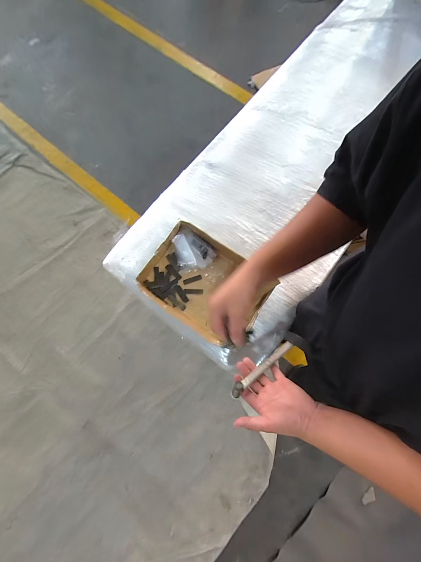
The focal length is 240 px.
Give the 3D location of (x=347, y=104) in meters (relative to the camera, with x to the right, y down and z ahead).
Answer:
(0.490, -0.621, 0.856)

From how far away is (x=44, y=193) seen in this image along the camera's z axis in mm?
1772

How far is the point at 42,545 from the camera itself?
1.165 meters

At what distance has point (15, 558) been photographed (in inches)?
45.14

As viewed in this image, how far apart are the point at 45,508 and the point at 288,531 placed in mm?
1273

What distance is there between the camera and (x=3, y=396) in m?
1.378

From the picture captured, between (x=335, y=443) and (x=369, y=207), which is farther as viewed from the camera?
(x=335, y=443)

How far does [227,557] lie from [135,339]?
1192 mm

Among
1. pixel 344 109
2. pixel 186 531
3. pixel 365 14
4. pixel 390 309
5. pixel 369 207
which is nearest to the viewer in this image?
pixel 390 309

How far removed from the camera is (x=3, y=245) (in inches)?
66.27

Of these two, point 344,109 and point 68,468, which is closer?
point 344,109

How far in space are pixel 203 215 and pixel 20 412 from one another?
1.549 m

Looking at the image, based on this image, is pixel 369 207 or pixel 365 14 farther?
pixel 365 14

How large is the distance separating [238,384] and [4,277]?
6.033ft

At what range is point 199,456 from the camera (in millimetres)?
1249

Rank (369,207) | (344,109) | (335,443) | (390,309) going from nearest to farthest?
(390,309)
(369,207)
(335,443)
(344,109)

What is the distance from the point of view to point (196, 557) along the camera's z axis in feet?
3.672

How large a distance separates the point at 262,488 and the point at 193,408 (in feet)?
1.766

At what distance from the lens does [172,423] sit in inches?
51.11

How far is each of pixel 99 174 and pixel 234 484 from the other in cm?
218.4

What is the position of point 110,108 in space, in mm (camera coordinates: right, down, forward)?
(-674, -1158, 1676)

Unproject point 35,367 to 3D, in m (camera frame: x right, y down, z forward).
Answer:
(-1.025, 0.514, 1.393)

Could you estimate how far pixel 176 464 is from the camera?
1.245m
